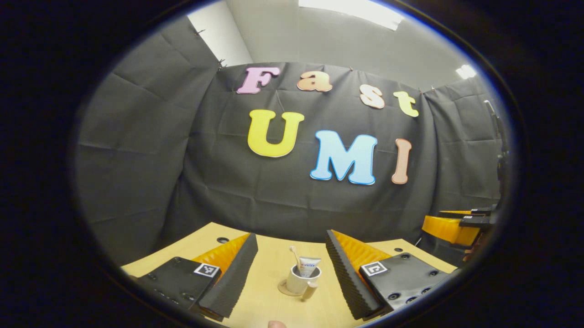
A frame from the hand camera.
* **the wooden desktop at (269, 264) depth:** 44.9cm
* **far object the spot at (269, 262) vs the spot at (358, 90):** the spot at (358, 90)
* **the spot at (370, 181) camera depth:** 85.6cm
* **the spot at (268, 264) depth estimate:** 44.4cm
* **measured depth of the spot at (269, 258):** 49.8cm
* **the spot at (242, 69) z distance from camera:** 105.1cm
